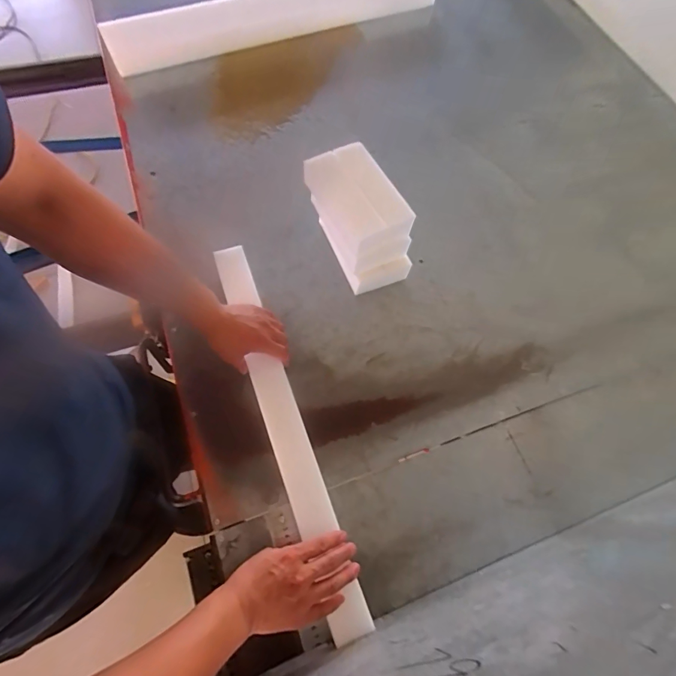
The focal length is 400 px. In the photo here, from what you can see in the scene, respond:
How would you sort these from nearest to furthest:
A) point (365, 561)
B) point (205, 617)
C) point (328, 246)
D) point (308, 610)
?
point (205, 617) < point (308, 610) < point (365, 561) < point (328, 246)

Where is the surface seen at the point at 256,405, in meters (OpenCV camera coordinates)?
(-0.133, 0.110, 0.650)

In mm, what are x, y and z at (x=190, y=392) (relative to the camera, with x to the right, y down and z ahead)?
(-248, 93, 672)

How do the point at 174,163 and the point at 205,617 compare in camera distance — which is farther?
the point at 174,163

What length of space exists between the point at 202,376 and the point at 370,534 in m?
0.37

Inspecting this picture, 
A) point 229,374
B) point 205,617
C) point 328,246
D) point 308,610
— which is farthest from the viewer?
point 328,246

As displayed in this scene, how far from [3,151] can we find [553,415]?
30.70 inches

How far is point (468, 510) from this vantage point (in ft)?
2.04

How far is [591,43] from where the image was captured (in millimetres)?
1082

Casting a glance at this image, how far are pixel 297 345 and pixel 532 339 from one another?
1.408 ft

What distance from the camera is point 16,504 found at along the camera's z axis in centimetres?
23.4

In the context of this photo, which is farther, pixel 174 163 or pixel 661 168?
pixel 661 168

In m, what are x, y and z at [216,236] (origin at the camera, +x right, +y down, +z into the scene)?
(-0.241, -0.201, 0.788)

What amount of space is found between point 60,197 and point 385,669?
0.55 m

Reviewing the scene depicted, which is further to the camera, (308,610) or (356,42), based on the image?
(356,42)

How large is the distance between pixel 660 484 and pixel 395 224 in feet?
1.92

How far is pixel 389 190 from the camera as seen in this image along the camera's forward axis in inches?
25.55

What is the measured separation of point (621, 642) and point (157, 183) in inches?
37.32

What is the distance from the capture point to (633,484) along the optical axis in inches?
25.18

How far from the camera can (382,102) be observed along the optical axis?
0.95 m

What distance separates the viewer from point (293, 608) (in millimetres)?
461

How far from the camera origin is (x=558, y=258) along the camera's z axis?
37.57 inches

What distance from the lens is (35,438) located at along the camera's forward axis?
25.3 centimetres
